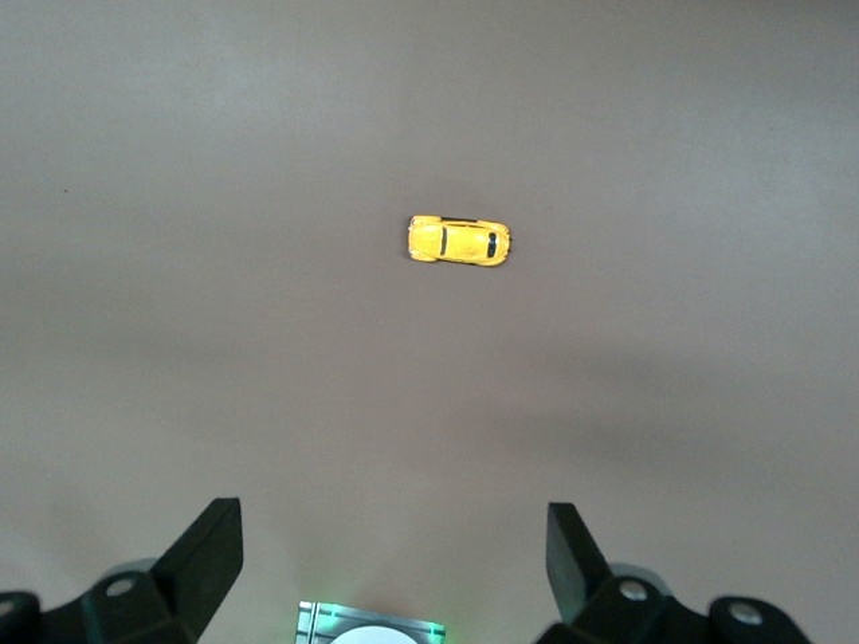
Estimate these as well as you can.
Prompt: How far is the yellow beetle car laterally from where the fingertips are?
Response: right by 6.1cm

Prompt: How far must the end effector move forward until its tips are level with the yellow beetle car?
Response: approximately 37.8cm

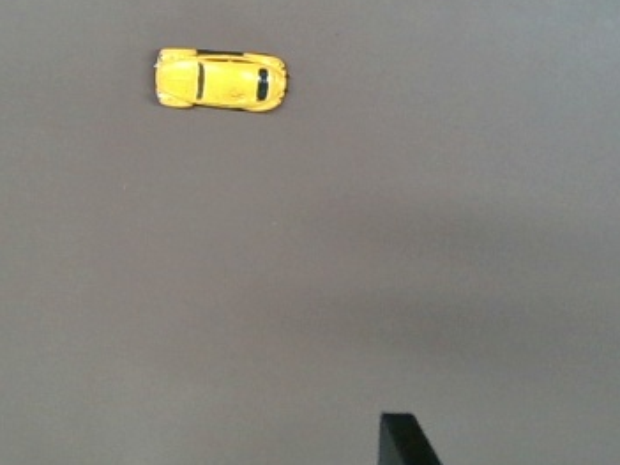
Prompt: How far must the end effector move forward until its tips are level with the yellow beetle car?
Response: approximately 39.1cm

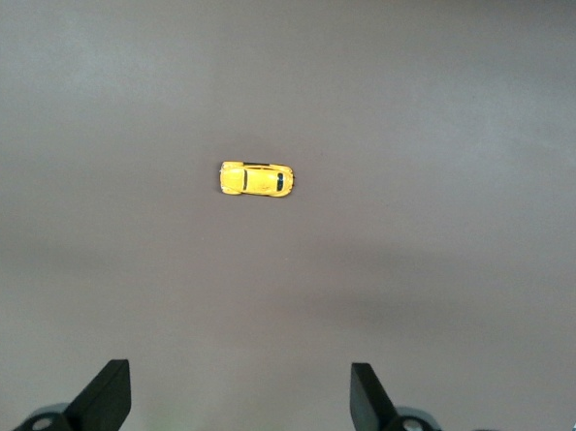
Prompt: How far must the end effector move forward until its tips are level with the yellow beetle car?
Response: approximately 38.1cm

